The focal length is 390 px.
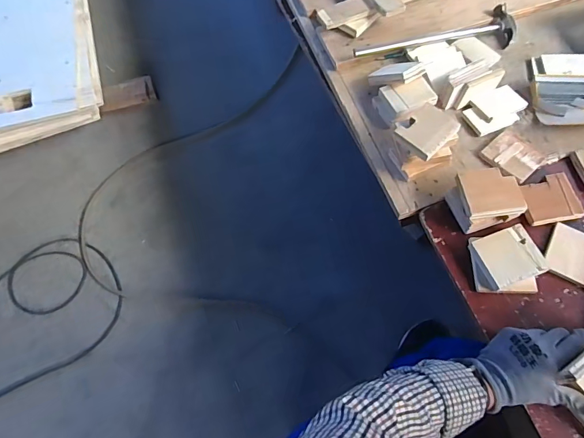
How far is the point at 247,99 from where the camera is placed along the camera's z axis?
1775 millimetres

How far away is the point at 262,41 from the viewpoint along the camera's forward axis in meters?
1.639

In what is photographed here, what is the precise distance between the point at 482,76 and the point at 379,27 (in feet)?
0.836

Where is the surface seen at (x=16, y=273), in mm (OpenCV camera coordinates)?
(-883, 176, 1343)

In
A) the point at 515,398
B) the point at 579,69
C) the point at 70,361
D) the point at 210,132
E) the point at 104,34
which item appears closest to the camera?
the point at 515,398

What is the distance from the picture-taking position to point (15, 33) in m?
1.452

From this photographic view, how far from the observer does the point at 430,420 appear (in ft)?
1.339

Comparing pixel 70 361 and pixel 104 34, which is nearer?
pixel 70 361

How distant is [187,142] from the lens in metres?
1.576

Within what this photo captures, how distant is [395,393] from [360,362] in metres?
0.860

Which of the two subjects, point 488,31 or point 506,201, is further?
point 488,31

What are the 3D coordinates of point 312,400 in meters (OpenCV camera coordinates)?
(0.066, 0.553, 1.188)

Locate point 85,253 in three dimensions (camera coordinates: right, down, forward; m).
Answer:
(-0.684, 0.117, 1.372)

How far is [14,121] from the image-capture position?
1.323 metres

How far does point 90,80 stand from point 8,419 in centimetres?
105.7

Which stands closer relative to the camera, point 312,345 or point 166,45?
point 312,345

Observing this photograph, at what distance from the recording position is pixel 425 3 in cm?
83.7

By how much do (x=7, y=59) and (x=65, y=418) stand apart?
118.0 cm

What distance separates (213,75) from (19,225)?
948 mm

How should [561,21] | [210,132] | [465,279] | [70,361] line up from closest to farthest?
[465,279]
[561,21]
[70,361]
[210,132]

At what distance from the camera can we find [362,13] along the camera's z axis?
802mm

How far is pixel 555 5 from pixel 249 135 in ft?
3.674

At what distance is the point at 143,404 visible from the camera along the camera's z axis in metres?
1.135
